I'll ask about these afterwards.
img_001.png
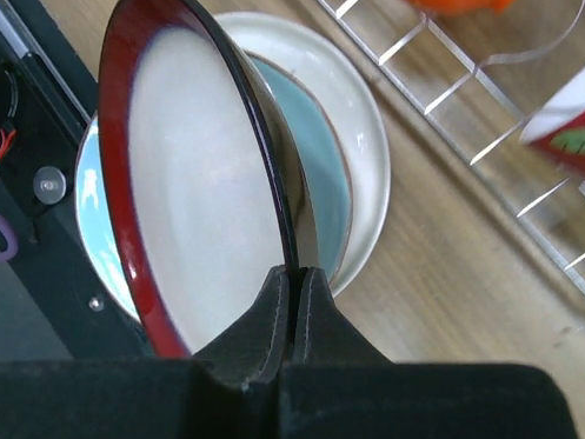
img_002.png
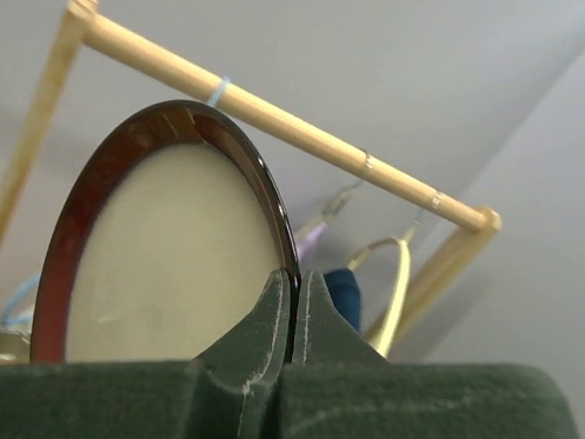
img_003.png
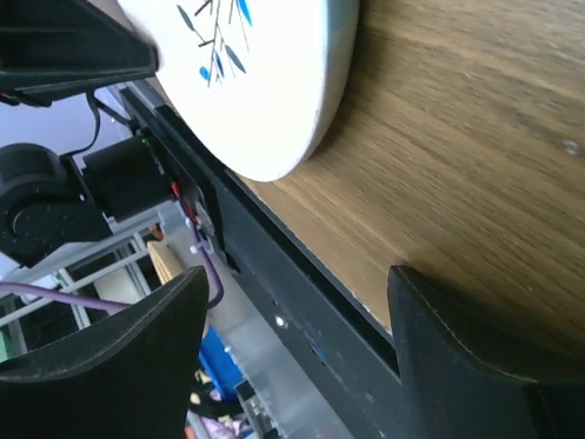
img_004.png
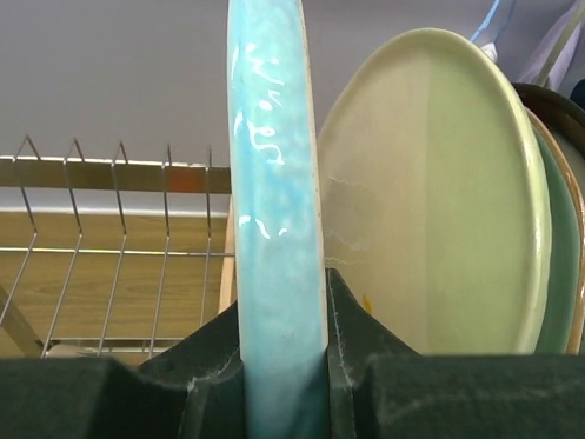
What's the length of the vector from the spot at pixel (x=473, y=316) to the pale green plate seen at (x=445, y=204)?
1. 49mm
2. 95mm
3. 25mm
1
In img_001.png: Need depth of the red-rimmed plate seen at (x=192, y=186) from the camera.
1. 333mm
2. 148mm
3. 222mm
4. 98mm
3
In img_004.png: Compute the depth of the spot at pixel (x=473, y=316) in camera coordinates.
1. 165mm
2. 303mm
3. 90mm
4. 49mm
1
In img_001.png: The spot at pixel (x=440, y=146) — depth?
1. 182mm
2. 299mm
2
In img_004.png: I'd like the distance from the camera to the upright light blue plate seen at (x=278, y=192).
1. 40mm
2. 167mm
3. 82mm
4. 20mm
3
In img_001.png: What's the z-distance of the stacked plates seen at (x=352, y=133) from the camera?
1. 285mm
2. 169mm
1
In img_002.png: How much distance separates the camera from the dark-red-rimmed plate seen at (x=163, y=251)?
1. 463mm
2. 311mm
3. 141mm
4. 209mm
4
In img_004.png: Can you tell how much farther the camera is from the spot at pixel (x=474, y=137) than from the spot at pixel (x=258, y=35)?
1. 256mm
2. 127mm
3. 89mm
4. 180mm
3
